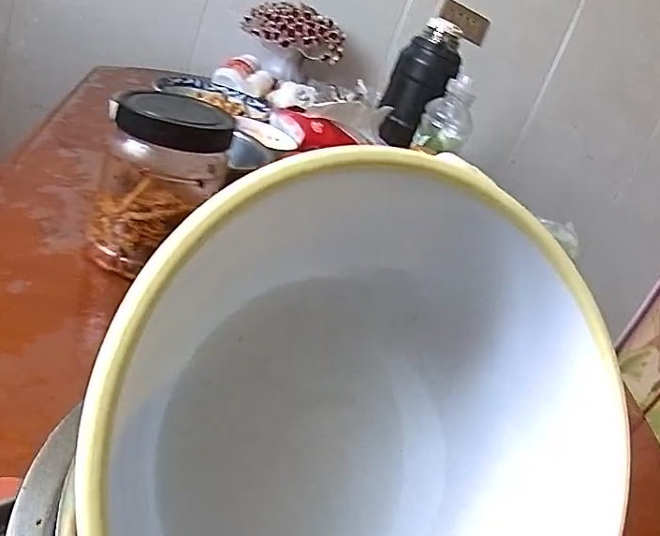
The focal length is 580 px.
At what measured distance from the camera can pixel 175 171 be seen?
16.03 inches

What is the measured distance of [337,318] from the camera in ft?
0.41

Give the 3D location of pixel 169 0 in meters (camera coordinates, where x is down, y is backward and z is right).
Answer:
(-0.586, -1.102, -0.283)

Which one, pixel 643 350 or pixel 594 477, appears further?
pixel 643 350

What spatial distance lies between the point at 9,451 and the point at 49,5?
1.10 metres

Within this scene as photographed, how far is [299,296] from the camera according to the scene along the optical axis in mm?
120

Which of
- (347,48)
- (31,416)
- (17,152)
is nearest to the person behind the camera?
(31,416)

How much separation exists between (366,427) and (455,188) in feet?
0.19

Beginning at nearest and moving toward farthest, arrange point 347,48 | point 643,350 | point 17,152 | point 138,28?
point 17,152, point 138,28, point 347,48, point 643,350

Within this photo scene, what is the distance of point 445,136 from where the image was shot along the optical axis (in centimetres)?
78.1

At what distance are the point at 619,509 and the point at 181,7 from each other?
122.6 centimetres

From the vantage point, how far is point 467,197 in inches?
4.44

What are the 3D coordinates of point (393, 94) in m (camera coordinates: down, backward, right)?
(-0.279, -0.896, 0.113)

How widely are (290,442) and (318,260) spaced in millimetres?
40

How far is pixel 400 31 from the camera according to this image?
4.043 ft

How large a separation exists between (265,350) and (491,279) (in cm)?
5.2

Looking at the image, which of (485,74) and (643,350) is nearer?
(485,74)

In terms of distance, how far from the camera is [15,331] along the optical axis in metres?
0.34

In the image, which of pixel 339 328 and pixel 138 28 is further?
pixel 138 28

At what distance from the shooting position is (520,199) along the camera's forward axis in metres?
1.51

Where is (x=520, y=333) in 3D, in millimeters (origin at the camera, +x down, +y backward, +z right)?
(12, -126, 43)

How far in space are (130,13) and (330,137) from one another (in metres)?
0.62

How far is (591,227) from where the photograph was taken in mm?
1596
